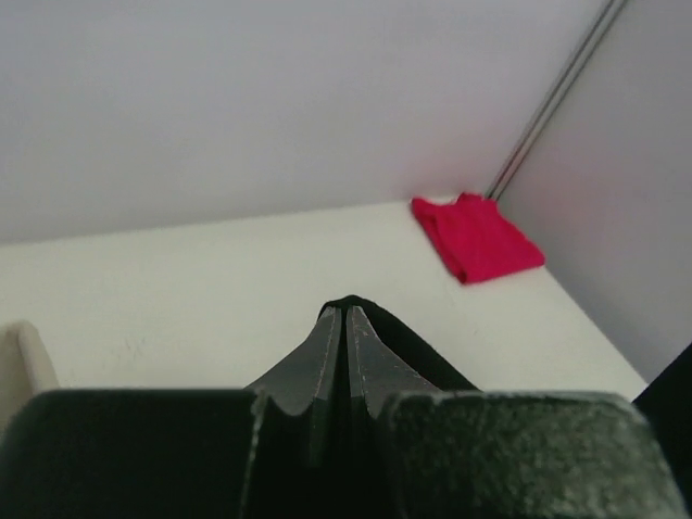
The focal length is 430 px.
Query: Estimate how far the spot at pixel (613, 227) lies from the spot at pixel (400, 278) in the physical scene. Use mm.
Result: 450 mm.
Query: Could you tell me how far apart the spot at pixel (36, 423) and the spot at pixel (315, 245) really are (mm)?
Result: 774 mm.
Query: Let me know the depth of the spot at pixel (400, 278). Use mm.
Result: 801 mm.
Query: So how far is the spot at pixel (67, 206) from the spot at pixel (541, 262) (mm)?
Result: 899 mm.
Query: Estimate the camera's range to the spot at pixel (188, 384). Use mm.
Result: 566 mm.
Query: From the camera, how far is the spot at pixel (36, 423) (mm)?
Result: 33 mm.
Query: Quick one: the spot at pixel (315, 245) or the spot at pixel (67, 206), which is farther out from the camera?
Result: The spot at pixel (315, 245).
Query: what is distance of the spot at pixel (613, 227) to the camera
Use mm.
Result: 849 mm.
